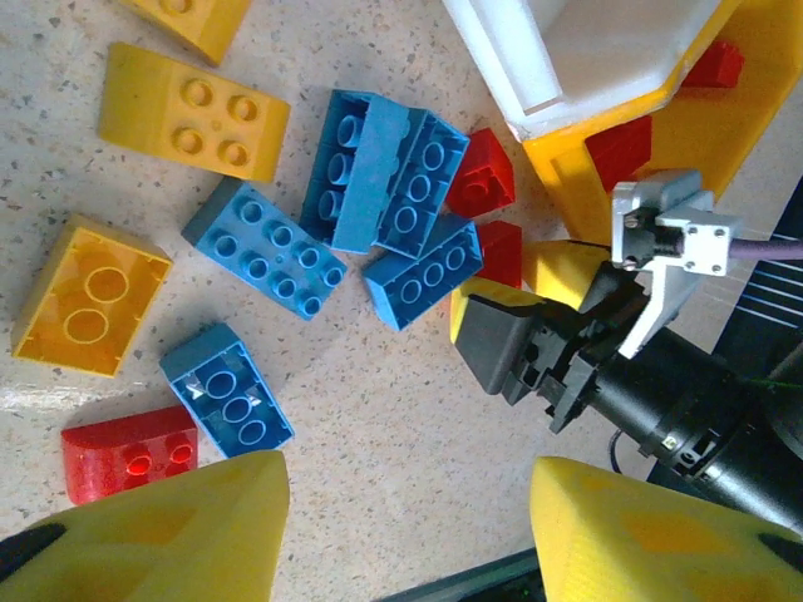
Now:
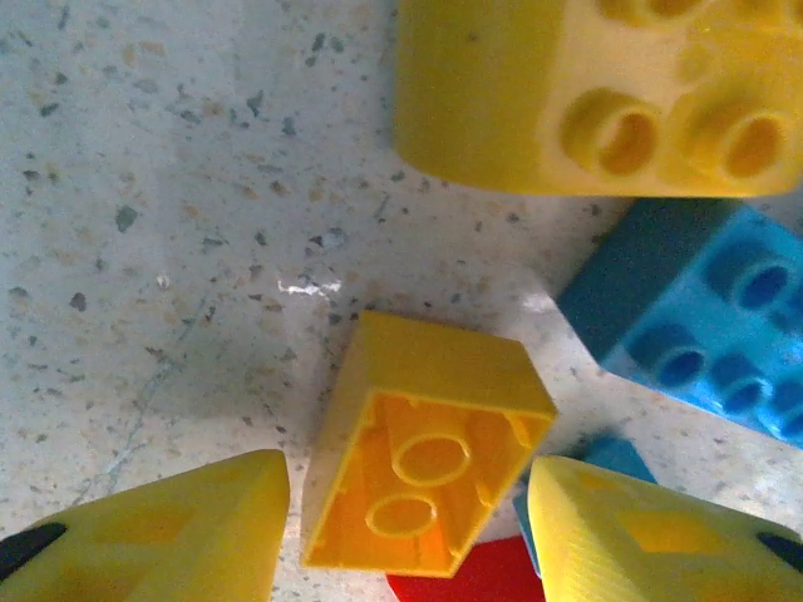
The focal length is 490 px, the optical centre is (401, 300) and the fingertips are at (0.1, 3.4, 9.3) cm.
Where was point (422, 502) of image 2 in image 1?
[99, 315]
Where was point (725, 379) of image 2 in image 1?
[249, 259]
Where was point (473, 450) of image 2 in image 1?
[130, 282]
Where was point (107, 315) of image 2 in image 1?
out of view
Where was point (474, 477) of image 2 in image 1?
[131, 303]
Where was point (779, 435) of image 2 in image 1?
[279, 295]
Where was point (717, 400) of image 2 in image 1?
[247, 269]
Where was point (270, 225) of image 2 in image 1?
[22, 159]
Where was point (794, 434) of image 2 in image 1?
[287, 295]
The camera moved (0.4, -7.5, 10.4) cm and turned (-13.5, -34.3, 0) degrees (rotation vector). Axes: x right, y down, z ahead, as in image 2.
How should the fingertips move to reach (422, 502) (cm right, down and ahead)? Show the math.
In image 1: (99, 315)
Lens distortion: small
With the camera's turn undone = (99, 315) rotated by (13.5, 34.3, 0) degrees = (423, 201)
Parallax in y = 201 - 502 = -301 px
Pixels from centre = 201 - 300 = -99 px
Depth = (focal length * move down - pixels from centre * move ahead) / parallax = (490 * (-7.5) - (-99) * 10.4) / (-301) = (-3675 - (-1029.6)) / (-301) = -2645.4 / (-301) = 8.8 cm
Right of the camera = (x - centre x) * depth / focal length = (422 - 401) * 8.8 / 490 = 0.4 cm
Down from the camera = (y - centre y) * depth / focal length = (502 - 300) * 8.8 / 490 = 3.6 cm
From the fingertips = (right, down, depth) - fingertips = (0.4, 3.6, 8.8) - (0.1, 3.4, 9.3) = (0.3, 0.2, -0.5) cm
Would the fingertips close on that exact spot? yes
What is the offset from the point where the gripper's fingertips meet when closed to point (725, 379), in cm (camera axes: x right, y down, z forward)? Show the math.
In image 1: (249, 259)
Lens distortion: small
With the camera's turn undone = (249, 259) rotated by (13.5, 34.3, 0) degrees = (553, 135)
Parallax in y = 135 - 379 = -244 px
Pixels from centre = 135 - 300 = -165 px
Depth = (focal length * move down - pixels from centre * move ahead) / parallax = (490 * (-7.5) - (-165) * 10.4) / (-244) = (-3675 - (-1716)) / (-244) = -1959 / (-244) = 8.0 cm
Right of the camera = (x - centre x) * depth / focal length = (725 - 401) * 8.0 / 490 = 5.3 cm
Down from the camera = (y - centre y) * depth / focal length = (379 - 300) * 8.0 / 490 = 1.3 cm
From the fingertips = (right, down, depth) - fingertips = (5.3, 1.3, 8.0) - (0.1, 3.4, 9.3) = (5.2, -2.1, -1.3) cm
Would the fingertips close on that exact spot? no
